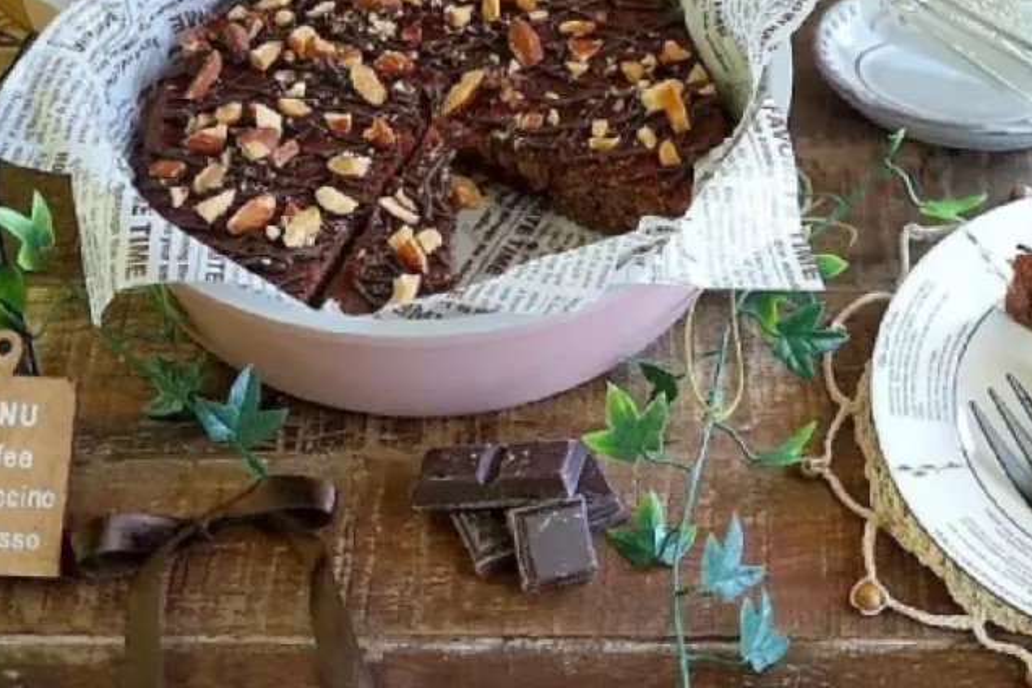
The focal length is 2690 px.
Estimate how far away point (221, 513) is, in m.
0.797
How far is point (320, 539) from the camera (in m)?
0.794
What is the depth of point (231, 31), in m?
0.885
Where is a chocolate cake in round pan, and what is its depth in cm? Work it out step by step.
Position in the image: (421, 107)
Endpoints: (133, 161), (698, 59)
Apparent size = √((698 - 133)² + (161 - 59)²) = 574 px
Actual size ≈ 18.8 cm
Distance = focal length × actual size / apparent size = 2690 × 18.8 / 574 = 88.1 cm
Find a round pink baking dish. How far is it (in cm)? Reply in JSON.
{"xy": [473, 339], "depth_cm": 78.4}
